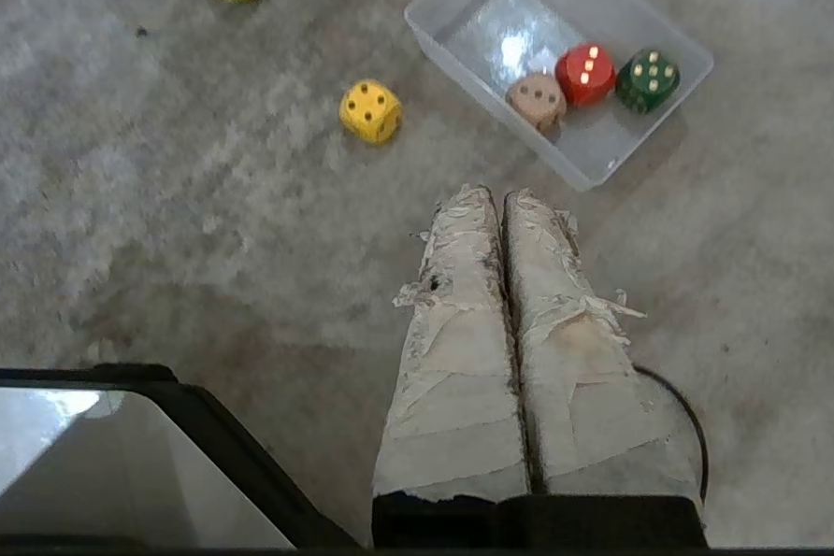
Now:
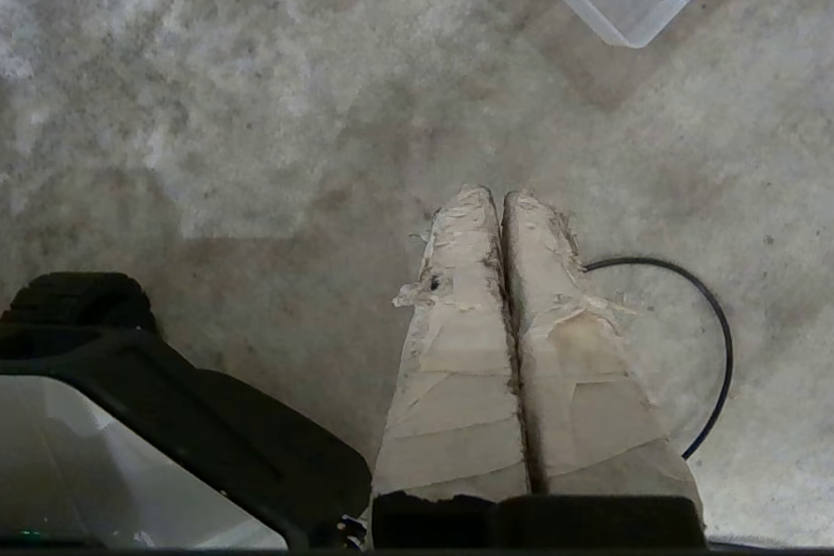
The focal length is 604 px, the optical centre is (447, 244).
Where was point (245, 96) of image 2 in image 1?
[289, 228]
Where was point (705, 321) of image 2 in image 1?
[679, 422]
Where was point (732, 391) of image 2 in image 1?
[711, 491]
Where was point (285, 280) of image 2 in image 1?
[308, 382]
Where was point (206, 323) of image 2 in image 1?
hidden
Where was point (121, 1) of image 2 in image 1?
[202, 156]
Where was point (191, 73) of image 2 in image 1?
[248, 209]
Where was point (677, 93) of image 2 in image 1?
[635, 228]
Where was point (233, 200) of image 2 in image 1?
[270, 311]
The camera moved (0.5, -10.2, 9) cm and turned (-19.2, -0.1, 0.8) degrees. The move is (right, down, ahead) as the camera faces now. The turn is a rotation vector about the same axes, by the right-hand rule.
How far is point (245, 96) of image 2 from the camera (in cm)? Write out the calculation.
Same point in image 1: (289, 228)
Lens distortion: small
Without the rotation = (289, 228) rotated by (19.2, 0.1, -0.8) degrees = (278, 18)
Disparity in y = 18 − 96 = -78 px
Pixels from centre = 18 − 244 = -226 px
Depth = (focal length × move down − pixels from centre × move ahead) ÷ disparity = (604 × (-10.2) − (-226) × 9) ÷ (-78) = (-6160.8 − (-2034)) ÷ (-78) = -4126.8 ÷ (-78) = 52.9 cm
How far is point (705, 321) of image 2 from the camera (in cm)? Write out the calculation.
Same point in image 1: (679, 422)
Lens distortion: small
Without the rotation = (679, 422) rotated by (19.2, 0.1, -0.8) degrees = (672, 212)
Disparity in y = 212 − 321 = -109 px
Pixels from centre = 212 − 244 = -32 px
Depth = (focal length × move down − pixels from centre × move ahead) ÷ disparity = (604 × (-10.2) − (-32) × 9) ÷ (-109) = (-6160.8 − (-288)) ÷ (-109) = -5872.8 ÷ (-109) = 53.9 cm
